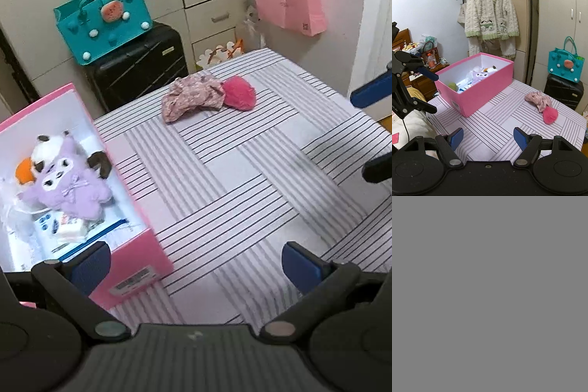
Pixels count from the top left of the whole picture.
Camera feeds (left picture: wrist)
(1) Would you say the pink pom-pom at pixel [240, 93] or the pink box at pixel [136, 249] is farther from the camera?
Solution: pink pom-pom
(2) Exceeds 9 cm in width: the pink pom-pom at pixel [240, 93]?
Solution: Nope.
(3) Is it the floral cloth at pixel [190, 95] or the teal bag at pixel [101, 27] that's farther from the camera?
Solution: teal bag
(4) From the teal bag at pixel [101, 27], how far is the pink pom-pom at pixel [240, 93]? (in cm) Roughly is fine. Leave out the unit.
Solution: 63
